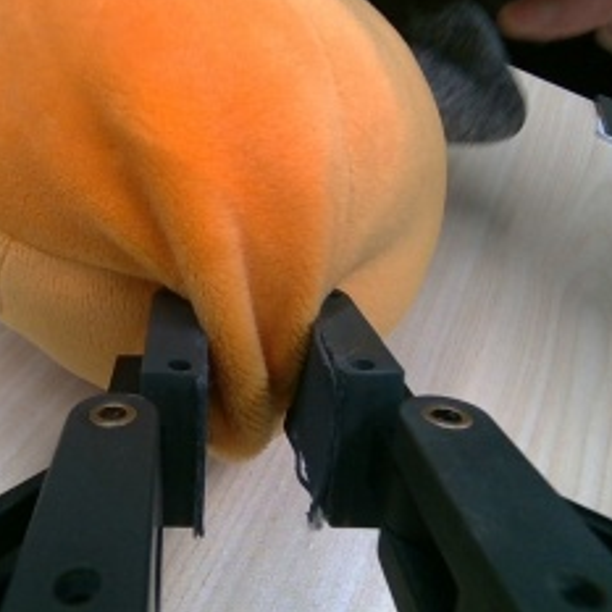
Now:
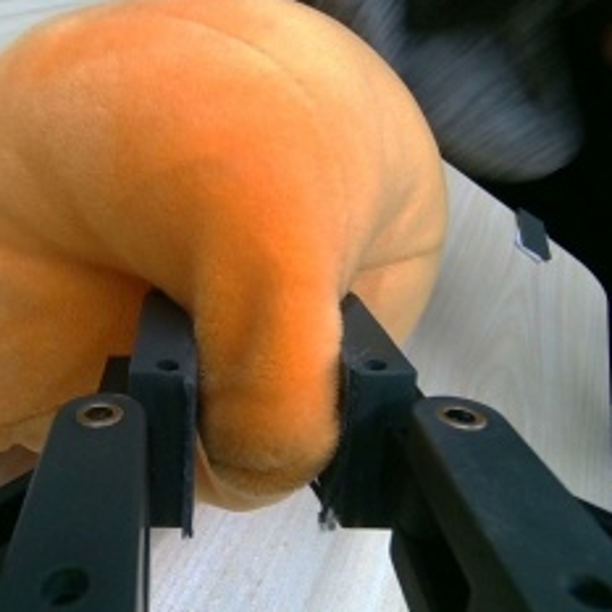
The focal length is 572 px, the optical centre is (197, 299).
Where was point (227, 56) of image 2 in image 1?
out of view
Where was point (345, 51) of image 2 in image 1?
moved
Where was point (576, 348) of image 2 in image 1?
out of view
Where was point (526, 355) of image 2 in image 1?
out of view
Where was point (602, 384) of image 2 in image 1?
out of view
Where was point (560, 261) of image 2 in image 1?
out of view
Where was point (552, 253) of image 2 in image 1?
out of view
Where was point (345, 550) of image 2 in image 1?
hidden
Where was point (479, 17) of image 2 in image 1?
out of view
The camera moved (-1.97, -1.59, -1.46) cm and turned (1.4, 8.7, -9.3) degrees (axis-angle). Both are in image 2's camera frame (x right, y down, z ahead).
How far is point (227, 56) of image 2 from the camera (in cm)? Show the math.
In image 1: out of view, so can't triangulate
Depth by eye ≈ 7.8 cm
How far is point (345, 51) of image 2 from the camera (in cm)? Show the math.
In image 1: it moved, so can't triangulate
Depth by eye ≈ 8.5 cm
